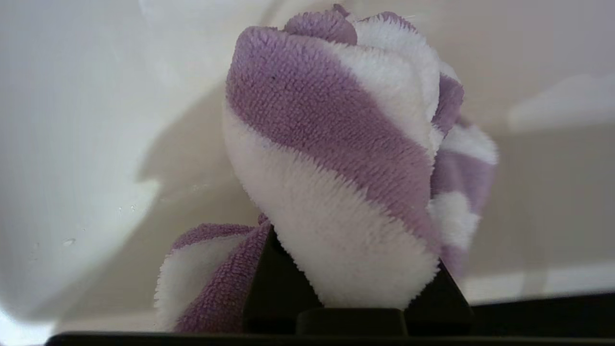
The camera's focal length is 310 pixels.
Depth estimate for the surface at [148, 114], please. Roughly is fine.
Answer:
0.22 m
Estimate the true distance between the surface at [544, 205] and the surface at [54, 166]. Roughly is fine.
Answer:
0.36 m
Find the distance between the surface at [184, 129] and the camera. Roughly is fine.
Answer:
0.23 m
